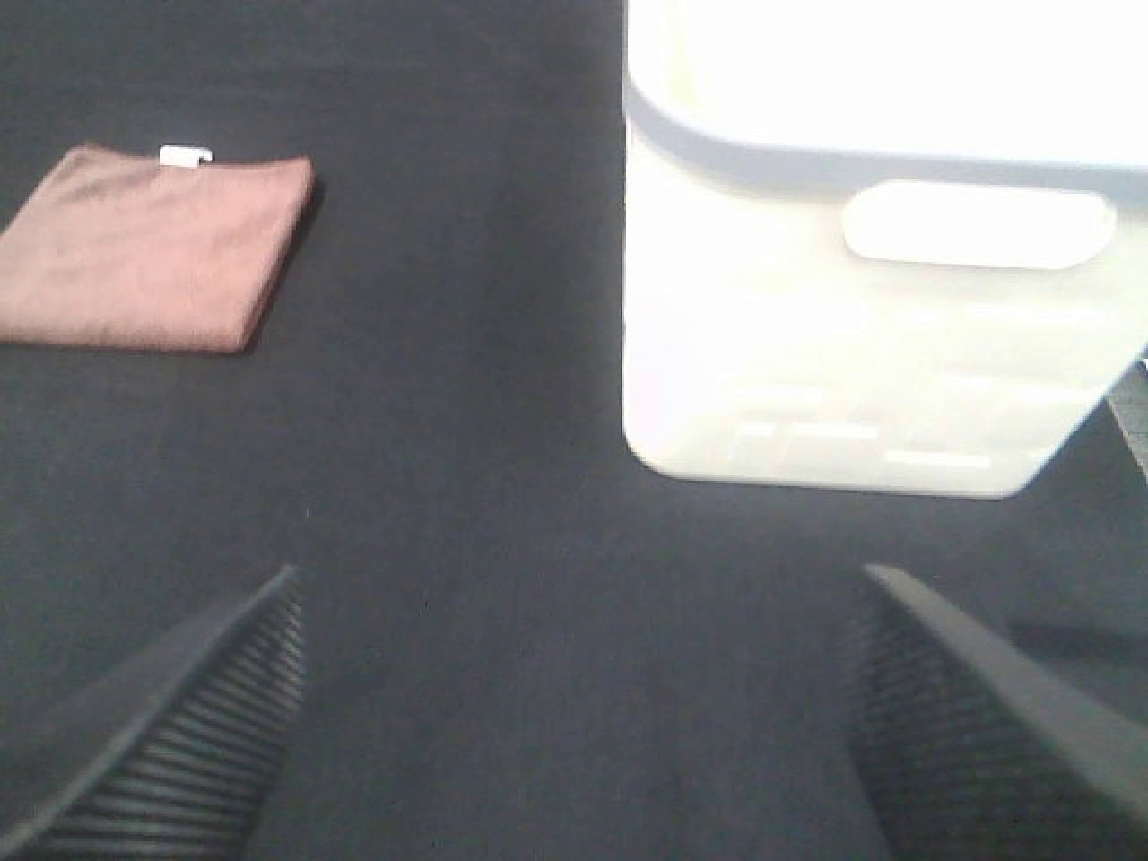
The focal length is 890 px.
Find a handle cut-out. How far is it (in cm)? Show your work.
Pixel: (978, 225)
Edges: (842, 218), (1112, 234)
Size in pixels = √((1112 − 842)² + (234 − 218)²) = 270 px
Actual size ≈ 9.7 cm
Depth = focal length × actual size ÷ size in pixels = 890 × 9.7 ÷ 270 = 32.0 cm
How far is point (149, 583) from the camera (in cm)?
42.3
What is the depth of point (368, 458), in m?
0.475
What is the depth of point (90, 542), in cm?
43.5
